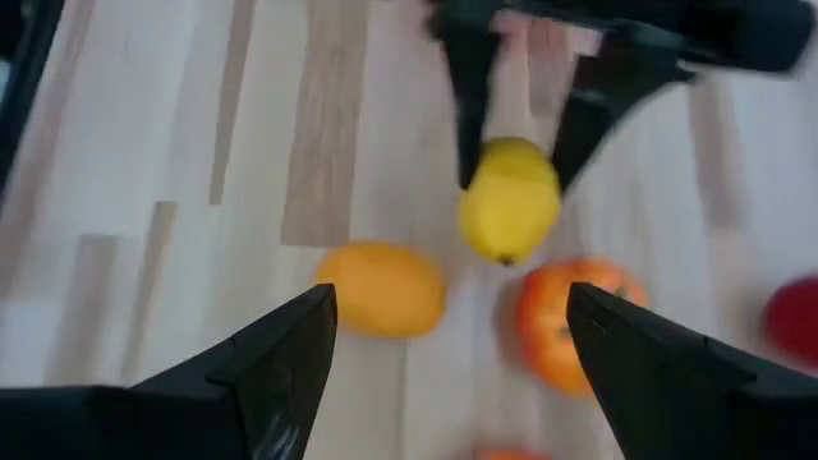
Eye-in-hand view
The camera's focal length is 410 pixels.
Input: Poking the red fruit @ [790, 314] so it drifts away from the orange tomato @ [543, 331]: left or right side, as the camera sees it?
Output: left
Input: After swapping the positions of the orange tomato @ [543, 331] and the red fruit @ [790, 314] in an editor, which side of the red fruit @ [790, 314] is the orange tomato @ [543, 331] on, right or left?
Output: right
